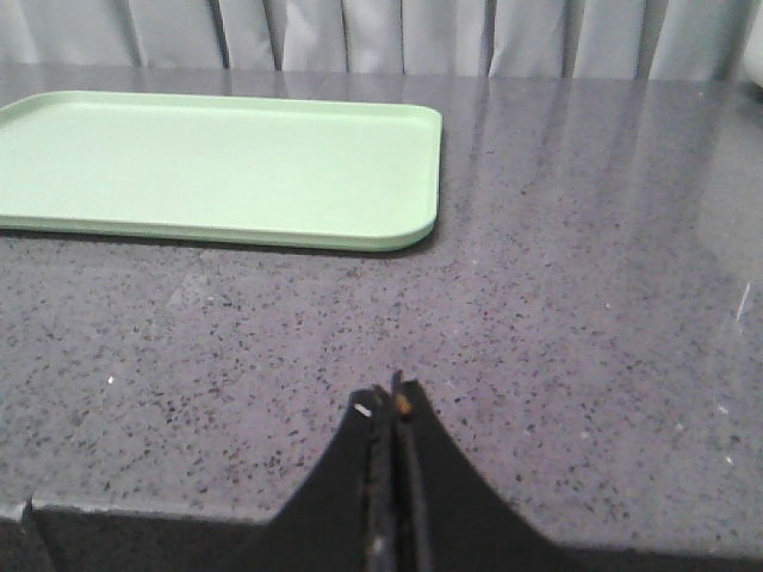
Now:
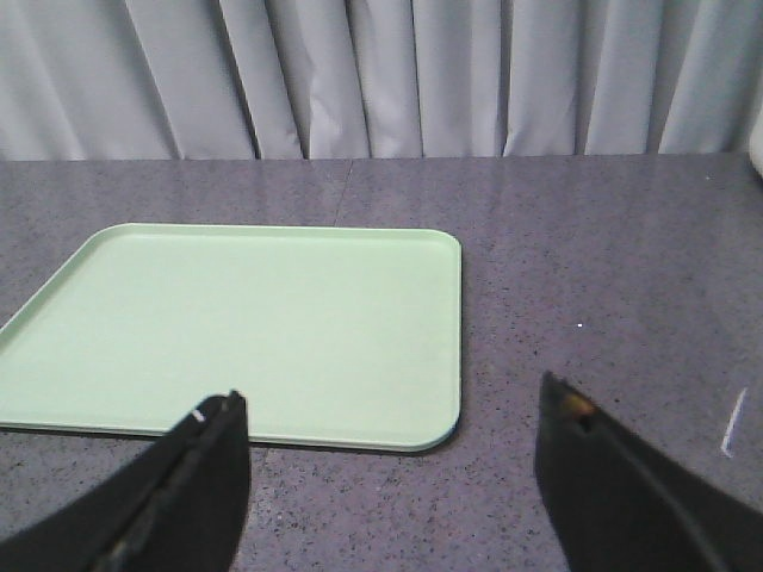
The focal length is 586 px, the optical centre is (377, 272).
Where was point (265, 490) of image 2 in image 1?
[195, 278]
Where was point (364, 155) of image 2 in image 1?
[340, 69]
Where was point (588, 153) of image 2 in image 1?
[577, 75]
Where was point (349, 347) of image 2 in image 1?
[311, 181]
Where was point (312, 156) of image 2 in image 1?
[286, 68]
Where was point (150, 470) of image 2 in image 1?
on the gripper
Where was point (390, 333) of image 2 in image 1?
[359, 173]
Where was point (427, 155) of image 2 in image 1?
[408, 71]
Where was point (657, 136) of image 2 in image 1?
[647, 61]
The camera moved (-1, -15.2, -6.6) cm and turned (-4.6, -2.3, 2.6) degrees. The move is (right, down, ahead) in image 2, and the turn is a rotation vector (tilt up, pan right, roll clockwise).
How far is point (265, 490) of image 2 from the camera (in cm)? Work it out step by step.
In image 1: (195, 278)
Lens distortion: small
With the camera's turn undone = (195, 278) rotated by (4.6, 2.3, -2.6) degrees = (220, 239)
Parallax in y = 239 − 490 = -251 px
Pixels from centre = 239 − 272 = -33 px
Depth = (focal length × move down − pixels from centre × move ahead) / parallax = (586 × (-15.2) − (-33) × (-6.6)) / (-251) = (-8907.2 − 217.8) / (-251) = -9125 / (-251) = 36.4 cm
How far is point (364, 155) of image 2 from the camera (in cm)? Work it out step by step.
In image 1: (340, 69)
Lens distortion: small
With the camera's turn undone = (340, 69) rotated by (4.6, 2.3, -2.6) degrees = (352, 17)
Parallax in y = 17 − 155 = -138 px
Pixels from centre = 17 − 272 = -255 px
Depth = (focal length × move down − pixels from centre × move ahead) / parallax = (586 × (-15.2) − (-255) × (-6.6)) / (-138) = (-8907.2 − 1683) / (-138) = -10590.2 / (-138) = 76.7 cm
